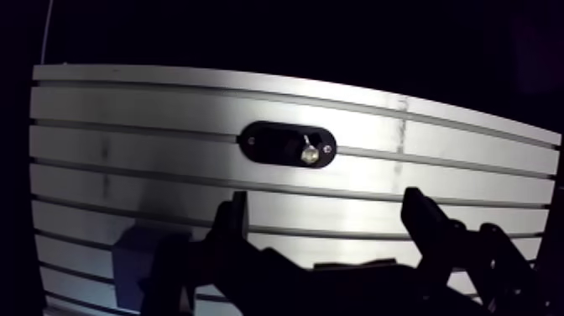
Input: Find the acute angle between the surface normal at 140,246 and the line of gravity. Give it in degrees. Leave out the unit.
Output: 87
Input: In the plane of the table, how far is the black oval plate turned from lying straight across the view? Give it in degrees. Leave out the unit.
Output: 5
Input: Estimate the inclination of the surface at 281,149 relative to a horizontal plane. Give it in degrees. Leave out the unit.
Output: 9
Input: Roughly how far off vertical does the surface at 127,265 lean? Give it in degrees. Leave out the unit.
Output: 88
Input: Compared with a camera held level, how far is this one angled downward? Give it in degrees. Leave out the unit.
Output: 82
